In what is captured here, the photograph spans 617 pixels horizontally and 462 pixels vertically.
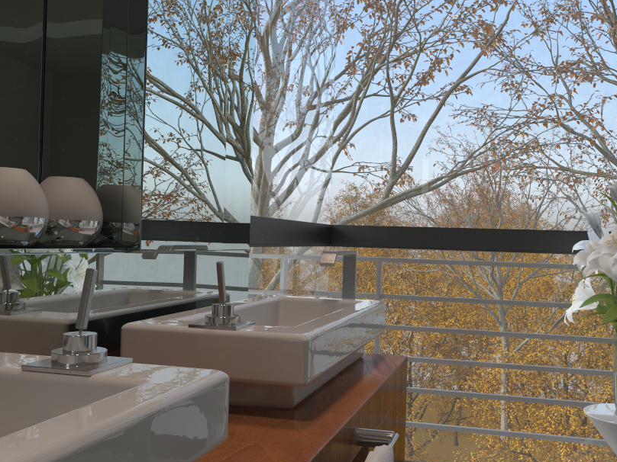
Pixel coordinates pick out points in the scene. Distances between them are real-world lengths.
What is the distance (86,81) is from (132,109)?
0.40 ft

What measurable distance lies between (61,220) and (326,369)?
55 cm

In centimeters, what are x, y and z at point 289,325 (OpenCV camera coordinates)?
(-5, 26, 185)

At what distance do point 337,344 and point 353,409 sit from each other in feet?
0.46

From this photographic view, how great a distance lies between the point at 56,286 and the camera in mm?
1143

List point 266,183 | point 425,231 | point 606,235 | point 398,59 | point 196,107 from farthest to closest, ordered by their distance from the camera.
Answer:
point 398,59 → point 266,183 → point 425,231 → point 606,235 → point 196,107

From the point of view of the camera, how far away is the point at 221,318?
3.91 ft

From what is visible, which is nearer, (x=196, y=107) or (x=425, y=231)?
(x=196, y=107)

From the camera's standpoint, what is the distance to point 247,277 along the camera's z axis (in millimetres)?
1943

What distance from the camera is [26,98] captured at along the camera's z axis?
138 centimetres

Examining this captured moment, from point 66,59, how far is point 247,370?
752mm

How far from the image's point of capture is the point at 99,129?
4.56 ft

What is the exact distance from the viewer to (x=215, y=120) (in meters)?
1.68

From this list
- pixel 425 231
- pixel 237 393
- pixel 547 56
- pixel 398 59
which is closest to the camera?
pixel 237 393

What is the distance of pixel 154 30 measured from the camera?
4.55ft

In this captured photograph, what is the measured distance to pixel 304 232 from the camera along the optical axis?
253 cm

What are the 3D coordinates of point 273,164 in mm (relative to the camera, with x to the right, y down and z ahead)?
(-206, -399, 4073)

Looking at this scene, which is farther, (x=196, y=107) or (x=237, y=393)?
(x=196, y=107)

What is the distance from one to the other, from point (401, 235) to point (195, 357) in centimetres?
175

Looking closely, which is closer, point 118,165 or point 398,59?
point 118,165

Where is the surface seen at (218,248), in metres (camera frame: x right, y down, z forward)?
(-0.22, 0.05, 1.71)

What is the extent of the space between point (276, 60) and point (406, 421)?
7.71m

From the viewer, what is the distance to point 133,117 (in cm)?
137
